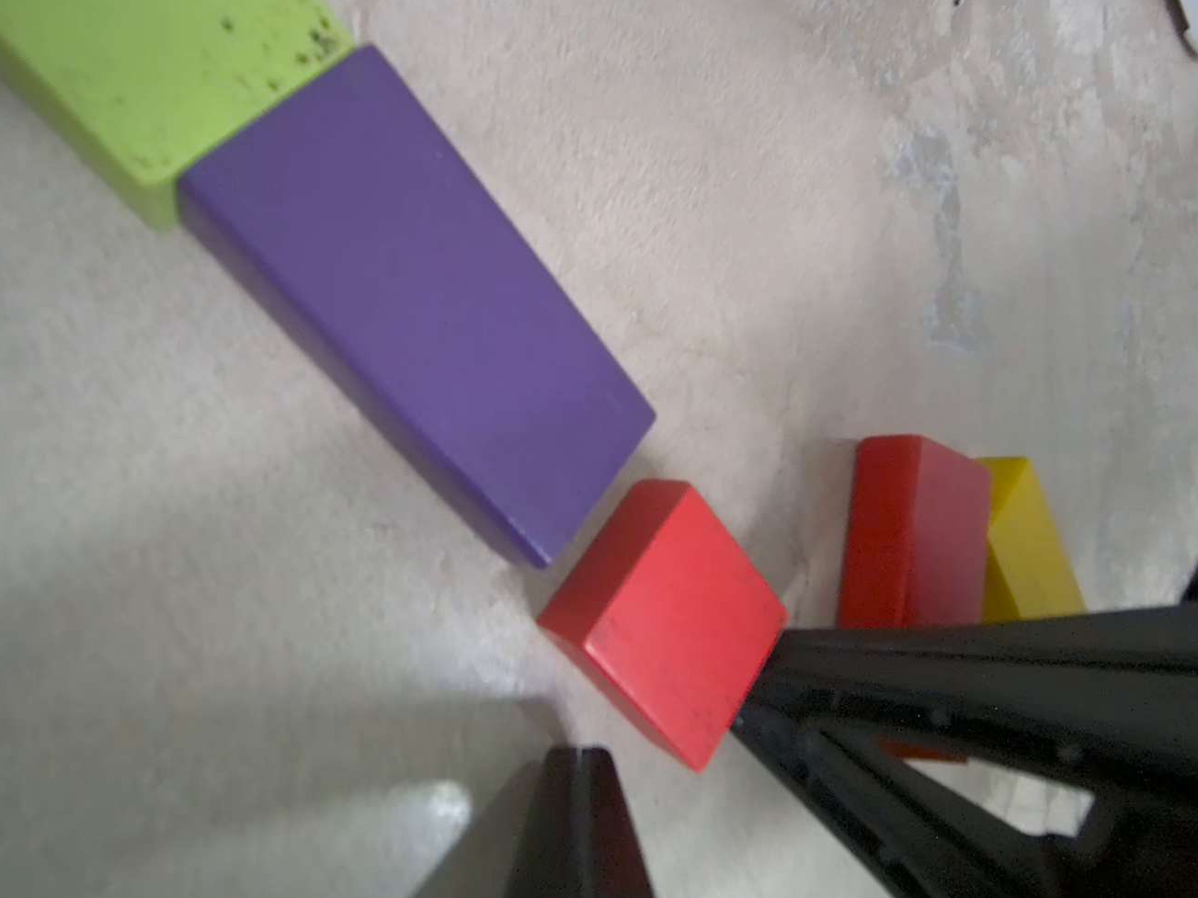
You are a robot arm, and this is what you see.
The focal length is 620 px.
What's the minimum gripper opening that fits around the red block at pixel (666, 617)?

about 3.4 cm

